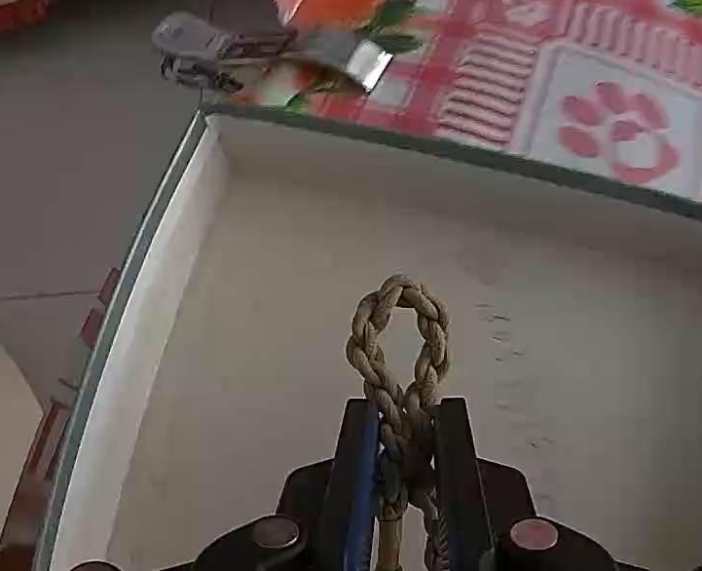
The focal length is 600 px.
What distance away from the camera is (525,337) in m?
0.170

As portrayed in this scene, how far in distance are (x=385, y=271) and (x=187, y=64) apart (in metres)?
0.140

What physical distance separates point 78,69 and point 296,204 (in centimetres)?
90.2

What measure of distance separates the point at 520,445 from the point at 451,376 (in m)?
0.028

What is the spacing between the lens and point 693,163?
191 mm

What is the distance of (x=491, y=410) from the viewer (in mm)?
164

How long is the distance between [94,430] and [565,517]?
0.130 metres

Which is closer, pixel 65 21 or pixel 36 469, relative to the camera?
pixel 36 469

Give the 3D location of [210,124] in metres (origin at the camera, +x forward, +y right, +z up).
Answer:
(0.172, -0.043, 0.048)

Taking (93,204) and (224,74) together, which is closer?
(224,74)

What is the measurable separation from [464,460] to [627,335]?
0.096 metres

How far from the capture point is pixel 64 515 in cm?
13.7

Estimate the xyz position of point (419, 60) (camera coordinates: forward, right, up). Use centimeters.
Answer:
(21.6, 2.5, 8.5)

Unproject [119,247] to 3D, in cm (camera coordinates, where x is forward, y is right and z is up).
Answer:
(79.7, -32.5, 5.1)

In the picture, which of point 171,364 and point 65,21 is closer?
point 171,364

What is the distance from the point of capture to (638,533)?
14.8cm

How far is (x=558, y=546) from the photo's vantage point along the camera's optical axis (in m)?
0.073

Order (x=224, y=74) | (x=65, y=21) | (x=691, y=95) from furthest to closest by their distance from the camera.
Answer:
(x=65, y=21) > (x=224, y=74) > (x=691, y=95)

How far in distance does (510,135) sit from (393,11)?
7.6 centimetres

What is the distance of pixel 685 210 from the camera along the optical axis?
15.1cm

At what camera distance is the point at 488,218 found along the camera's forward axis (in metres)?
0.178

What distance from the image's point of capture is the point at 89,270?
0.791m

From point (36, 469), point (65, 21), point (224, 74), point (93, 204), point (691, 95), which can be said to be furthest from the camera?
point (65, 21)
